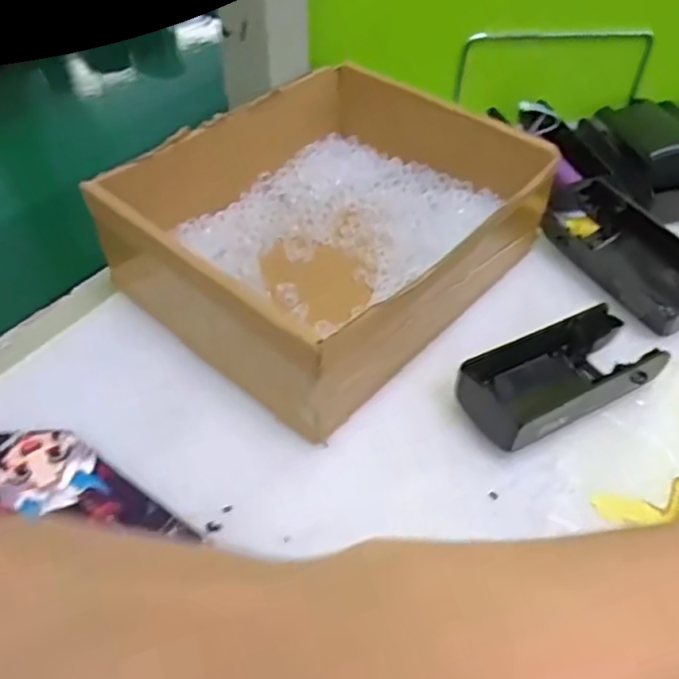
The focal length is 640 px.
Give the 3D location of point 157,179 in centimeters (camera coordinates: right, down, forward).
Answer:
(-10.3, -9.1, 36.1)

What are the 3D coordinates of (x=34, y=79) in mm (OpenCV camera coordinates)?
(-321, -273, 669)

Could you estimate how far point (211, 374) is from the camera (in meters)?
0.335

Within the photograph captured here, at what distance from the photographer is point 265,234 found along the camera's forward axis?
40.1 centimetres

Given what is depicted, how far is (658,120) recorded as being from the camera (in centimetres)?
45.5

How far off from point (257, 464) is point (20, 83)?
1.853 ft

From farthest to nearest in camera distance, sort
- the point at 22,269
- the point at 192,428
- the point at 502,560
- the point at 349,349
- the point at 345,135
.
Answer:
the point at 22,269 > the point at 345,135 > the point at 192,428 > the point at 349,349 > the point at 502,560

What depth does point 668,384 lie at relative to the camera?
0.336 meters

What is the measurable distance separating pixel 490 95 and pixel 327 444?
12.20 inches

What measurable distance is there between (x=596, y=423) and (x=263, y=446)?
166 mm

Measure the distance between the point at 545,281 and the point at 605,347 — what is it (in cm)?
6.2

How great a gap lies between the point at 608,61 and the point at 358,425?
35.8 centimetres

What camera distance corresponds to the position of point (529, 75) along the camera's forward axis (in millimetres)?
470

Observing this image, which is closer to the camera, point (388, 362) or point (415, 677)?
point (415, 677)

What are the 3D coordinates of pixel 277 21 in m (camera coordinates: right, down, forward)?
(-0.037, -0.189, 0.379)

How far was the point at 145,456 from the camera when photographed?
11.74 inches

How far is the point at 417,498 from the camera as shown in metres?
0.290

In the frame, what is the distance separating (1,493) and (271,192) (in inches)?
9.52

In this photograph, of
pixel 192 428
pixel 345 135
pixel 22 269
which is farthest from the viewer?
pixel 22 269

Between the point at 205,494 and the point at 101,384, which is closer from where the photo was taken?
the point at 205,494

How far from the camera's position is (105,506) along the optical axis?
0.913 ft

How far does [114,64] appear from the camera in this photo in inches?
28.30
